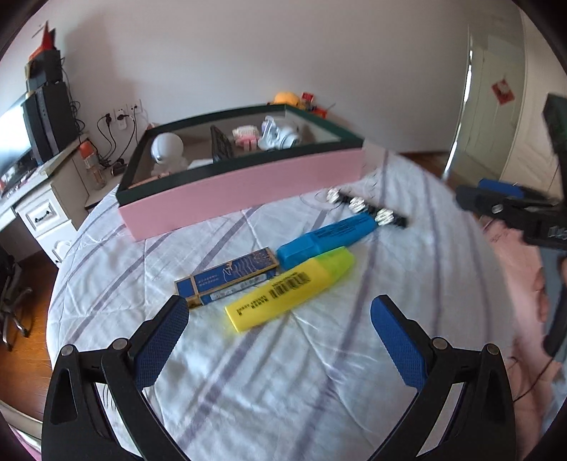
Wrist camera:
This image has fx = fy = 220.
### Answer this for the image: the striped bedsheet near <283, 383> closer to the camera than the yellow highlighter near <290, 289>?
Yes

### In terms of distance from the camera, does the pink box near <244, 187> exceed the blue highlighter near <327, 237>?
Yes

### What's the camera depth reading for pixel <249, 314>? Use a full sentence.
Looking through the camera, pixel <249, 314> is about 13.4 cm away.

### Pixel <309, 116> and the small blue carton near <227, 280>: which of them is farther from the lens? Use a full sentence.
Between pixel <309, 116> and the small blue carton near <227, 280>, the object deeper in the scene is pixel <309, 116>.

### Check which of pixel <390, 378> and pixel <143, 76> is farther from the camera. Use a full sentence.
Ranking pixel <390, 378> and pixel <143, 76> by depth, the farther comes out as pixel <143, 76>.

